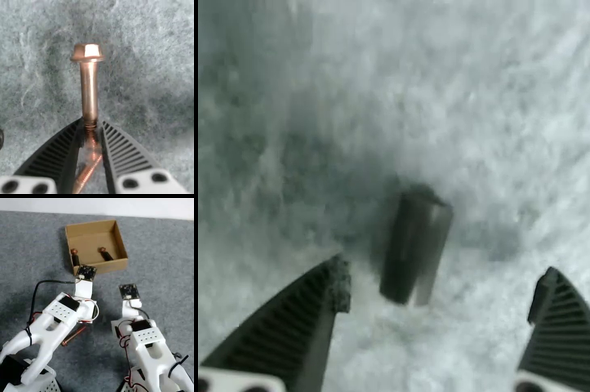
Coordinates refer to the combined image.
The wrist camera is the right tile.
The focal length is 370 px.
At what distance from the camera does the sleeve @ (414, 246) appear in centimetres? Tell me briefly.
Somewhere near 11.8 centimeters.
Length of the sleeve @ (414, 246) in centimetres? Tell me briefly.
That's around 3.9 centimeters.
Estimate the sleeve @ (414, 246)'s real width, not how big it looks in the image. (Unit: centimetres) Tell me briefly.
It's about 1.8 centimeters across.
